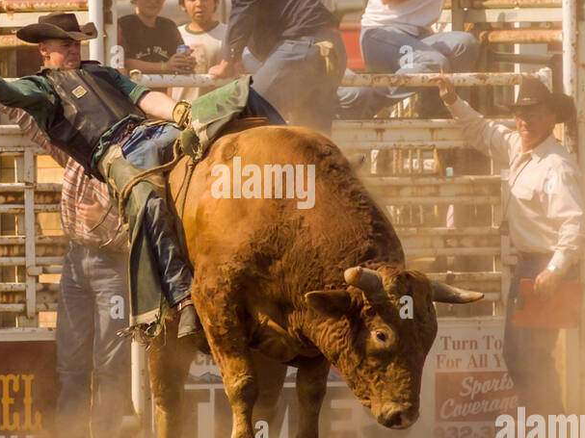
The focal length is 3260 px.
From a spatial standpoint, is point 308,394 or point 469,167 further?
point 469,167

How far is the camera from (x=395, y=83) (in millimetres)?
19259

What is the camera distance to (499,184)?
1936 cm

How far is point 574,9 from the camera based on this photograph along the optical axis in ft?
63.1

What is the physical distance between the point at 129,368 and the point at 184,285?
294cm

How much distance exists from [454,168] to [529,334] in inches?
74.2

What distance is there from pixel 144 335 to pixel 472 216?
15.7 ft

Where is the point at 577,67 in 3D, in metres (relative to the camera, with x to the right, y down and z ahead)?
(1.69, -0.90, 19.32)

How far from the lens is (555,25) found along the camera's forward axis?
20.4 metres

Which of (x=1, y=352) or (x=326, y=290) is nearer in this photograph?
(x=326, y=290)

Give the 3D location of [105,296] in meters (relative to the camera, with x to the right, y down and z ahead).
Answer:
(-1.04, 0.43, 18.13)

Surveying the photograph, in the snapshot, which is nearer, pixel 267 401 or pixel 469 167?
pixel 267 401

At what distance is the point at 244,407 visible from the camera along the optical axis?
15395 mm

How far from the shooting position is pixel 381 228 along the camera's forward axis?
1522 cm

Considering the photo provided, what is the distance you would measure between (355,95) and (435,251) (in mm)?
1302

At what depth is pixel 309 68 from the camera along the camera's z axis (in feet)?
61.8

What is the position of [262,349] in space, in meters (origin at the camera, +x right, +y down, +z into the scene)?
(-0.14, 0.63, 15.78)

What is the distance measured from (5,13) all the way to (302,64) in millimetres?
2012

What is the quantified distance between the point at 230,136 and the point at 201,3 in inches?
270

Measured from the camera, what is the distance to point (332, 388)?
62.3 feet

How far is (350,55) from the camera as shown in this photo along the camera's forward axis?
1451 inches
